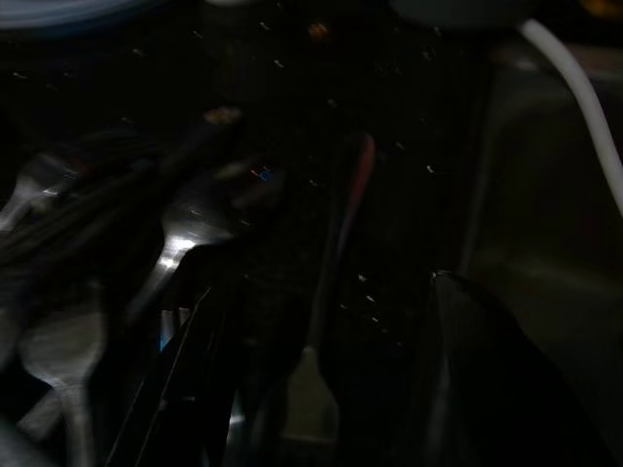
Which one is more in the foreground, the spot at pixel [347, 316] or the spot at pixel [238, 161]? Reply in plain English.
Answer: The nearer one is the spot at pixel [347, 316].
Okay, the spot at pixel [259, 375] versus the spot at pixel [283, 158]: which one's closer to the camera? Reply in plain English.
Answer: The spot at pixel [259, 375] sits closer.
I want the depth gap: how far behind the spot at pixel [278, 163] is the spot at pixel [463, 147], in inches? Reply in plain English.
Answer: Roughly 1.1 inches farther from the camera.
Determine whether the spot at pixel [177, 147] is located at a distance greater than 10 inches from the camera.
Answer: No
From the spot at pixel [259, 375], how far is the spot at pixel [278, 163], in inches? Reply in plain English.
Answer: It's about 4.0 inches.
